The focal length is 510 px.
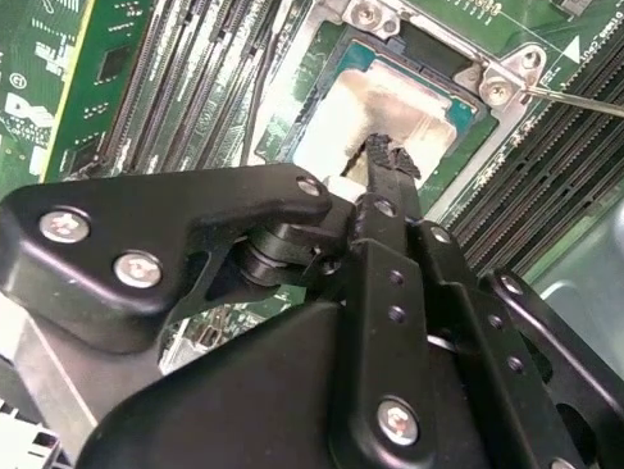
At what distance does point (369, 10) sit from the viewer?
0.459ft

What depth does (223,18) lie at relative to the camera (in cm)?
14.8

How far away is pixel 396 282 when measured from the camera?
92 millimetres

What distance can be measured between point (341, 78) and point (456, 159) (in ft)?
0.16

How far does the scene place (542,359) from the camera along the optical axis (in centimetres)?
10.4

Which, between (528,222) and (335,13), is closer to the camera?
(335,13)

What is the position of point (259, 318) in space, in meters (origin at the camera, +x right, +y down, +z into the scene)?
(-0.023, 0.036, 0.228)

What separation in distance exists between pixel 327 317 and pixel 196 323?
0.15 meters

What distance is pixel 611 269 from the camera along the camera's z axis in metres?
0.17

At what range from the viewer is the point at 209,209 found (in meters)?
0.09

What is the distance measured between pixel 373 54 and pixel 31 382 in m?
0.12

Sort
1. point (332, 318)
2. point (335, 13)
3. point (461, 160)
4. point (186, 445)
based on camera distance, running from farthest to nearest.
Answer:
point (461, 160) > point (335, 13) > point (332, 318) > point (186, 445)

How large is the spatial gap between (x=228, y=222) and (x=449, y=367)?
4.6 cm

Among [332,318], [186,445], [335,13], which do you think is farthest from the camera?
[335,13]

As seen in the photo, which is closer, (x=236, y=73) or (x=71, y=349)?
(x=71, y=349)

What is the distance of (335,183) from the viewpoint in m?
0.15

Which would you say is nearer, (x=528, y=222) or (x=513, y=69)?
(x=513, y=69)

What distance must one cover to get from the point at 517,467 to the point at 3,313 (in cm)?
7.1

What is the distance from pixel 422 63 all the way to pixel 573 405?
103 millimetres

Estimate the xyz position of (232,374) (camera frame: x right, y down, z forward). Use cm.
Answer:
(-1.0, 1.8, 6.6)

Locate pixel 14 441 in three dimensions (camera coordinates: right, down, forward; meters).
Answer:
(-0.138, 0.096, 0.249)

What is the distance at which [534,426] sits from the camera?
7.2cm

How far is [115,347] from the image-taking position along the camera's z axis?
0.07m
